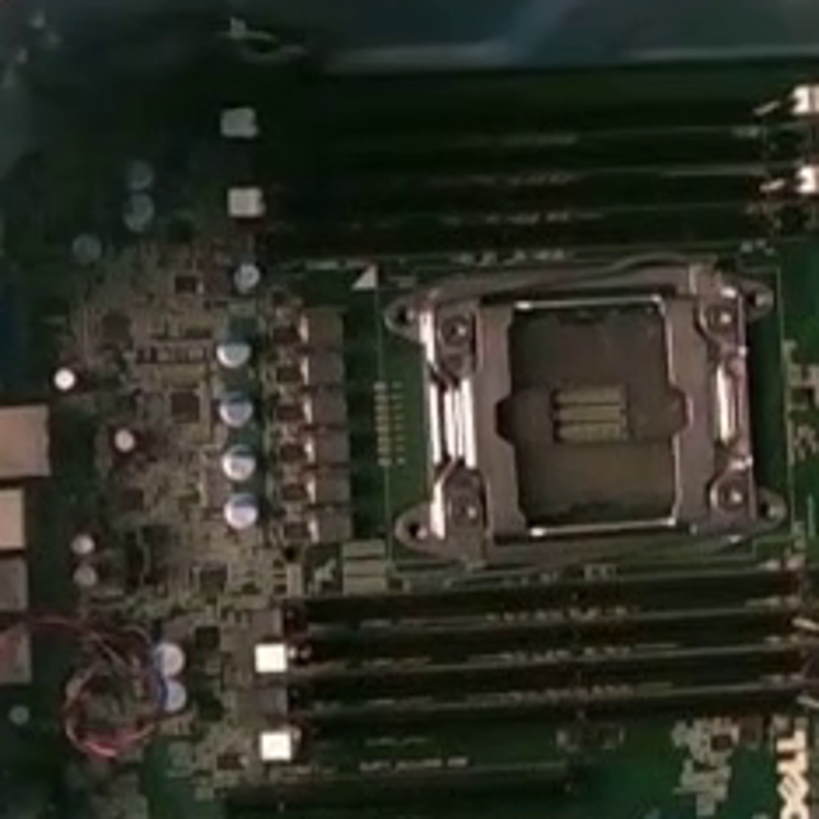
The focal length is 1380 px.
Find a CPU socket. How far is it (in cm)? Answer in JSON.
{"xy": [586, 393], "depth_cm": 35.9}
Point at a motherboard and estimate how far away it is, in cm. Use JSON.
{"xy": [470, 456], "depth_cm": 35.4}
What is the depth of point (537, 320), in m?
0.360
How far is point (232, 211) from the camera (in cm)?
34.3
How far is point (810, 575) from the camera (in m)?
0.360
